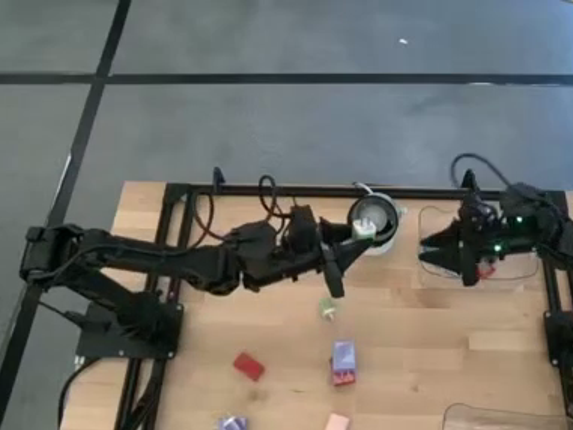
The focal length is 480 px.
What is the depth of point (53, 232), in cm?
70.8
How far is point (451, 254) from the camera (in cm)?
82.4
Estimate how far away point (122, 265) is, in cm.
69.9
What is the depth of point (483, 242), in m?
0.815
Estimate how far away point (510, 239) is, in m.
0.803
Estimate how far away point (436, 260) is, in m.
0.837
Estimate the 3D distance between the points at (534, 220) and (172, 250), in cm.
55.9
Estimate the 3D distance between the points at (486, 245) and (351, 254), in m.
0.233
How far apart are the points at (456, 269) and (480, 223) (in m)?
0.089
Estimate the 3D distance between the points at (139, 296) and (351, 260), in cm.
42.2
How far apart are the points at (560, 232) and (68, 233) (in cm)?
76.7
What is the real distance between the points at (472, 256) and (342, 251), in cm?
20.8
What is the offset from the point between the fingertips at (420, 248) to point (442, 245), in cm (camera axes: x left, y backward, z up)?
-4.5, -2.1, 0.7
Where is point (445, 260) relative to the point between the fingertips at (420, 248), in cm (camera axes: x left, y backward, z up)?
-3.9, 4.1, -2.3
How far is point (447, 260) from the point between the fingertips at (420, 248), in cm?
6.3
